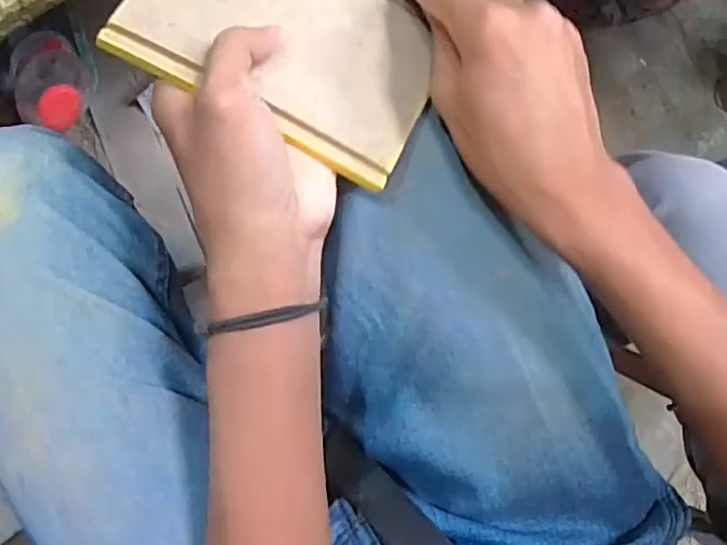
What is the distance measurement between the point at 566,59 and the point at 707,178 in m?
0.227

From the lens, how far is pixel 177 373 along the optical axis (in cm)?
31.6

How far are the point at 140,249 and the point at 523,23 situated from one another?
0.207 m

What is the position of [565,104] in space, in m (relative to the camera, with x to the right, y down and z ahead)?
(0.079, -0.071, 0.259)

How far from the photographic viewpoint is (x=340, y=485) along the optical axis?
366 millimetres

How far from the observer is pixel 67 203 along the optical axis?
289 millimetres

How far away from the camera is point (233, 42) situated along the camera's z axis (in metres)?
0.251

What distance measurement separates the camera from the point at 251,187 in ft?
0.800

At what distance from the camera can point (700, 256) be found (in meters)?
0.403

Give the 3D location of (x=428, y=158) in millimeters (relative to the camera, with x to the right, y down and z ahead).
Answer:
(29, -54, 310)

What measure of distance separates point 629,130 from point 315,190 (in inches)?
34.78

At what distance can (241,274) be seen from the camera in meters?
0.255

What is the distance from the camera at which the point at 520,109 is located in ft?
0.831

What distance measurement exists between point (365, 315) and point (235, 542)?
13.0 cm

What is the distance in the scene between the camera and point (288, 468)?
0.271m

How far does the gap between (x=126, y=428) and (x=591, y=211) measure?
21.8 centimetres

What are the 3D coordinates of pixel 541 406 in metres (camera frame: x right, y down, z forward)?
(0.085, 0.063, 0.307)
